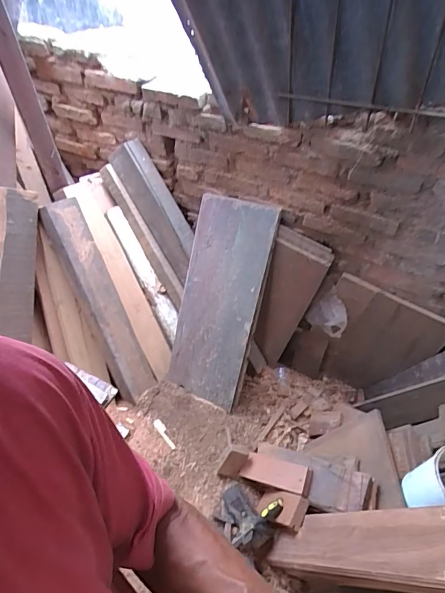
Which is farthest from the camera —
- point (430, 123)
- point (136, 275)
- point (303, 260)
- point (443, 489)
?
point (136, 275)

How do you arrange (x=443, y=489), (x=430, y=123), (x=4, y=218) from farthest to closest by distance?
(x=4, y=218)
(x=443, y=489)
(x=430, y=123)

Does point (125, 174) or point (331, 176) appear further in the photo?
point (125, 174)

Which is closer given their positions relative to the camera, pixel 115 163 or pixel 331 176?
pixel 331 176

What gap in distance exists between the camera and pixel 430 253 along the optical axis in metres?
1.163

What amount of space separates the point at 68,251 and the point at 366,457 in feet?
3.710

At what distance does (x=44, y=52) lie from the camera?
1248 millimetres

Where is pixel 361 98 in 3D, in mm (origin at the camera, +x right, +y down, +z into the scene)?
(305, -435, 879)

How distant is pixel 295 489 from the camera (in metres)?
1.179

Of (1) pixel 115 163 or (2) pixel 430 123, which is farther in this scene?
(1) pixel 115 163

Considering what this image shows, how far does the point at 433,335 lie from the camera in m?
1.341

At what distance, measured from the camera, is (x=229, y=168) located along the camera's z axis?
128.4cm

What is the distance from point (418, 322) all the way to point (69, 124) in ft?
4.565

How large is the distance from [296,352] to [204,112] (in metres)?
0.978

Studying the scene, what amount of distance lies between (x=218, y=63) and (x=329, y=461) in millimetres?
1157

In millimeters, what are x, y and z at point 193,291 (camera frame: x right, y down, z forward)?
(-102, -19, 1405)

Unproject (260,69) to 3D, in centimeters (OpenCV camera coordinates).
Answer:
(8.3, -50.0, 88.4)

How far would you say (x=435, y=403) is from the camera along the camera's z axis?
4.223 ft

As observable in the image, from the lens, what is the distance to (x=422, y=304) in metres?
1.291

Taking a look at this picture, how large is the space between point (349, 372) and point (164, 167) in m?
1.065

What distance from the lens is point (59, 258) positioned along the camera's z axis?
1.270 meters

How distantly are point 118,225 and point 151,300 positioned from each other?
299 mm

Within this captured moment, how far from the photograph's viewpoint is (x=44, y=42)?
123.0 centimetres
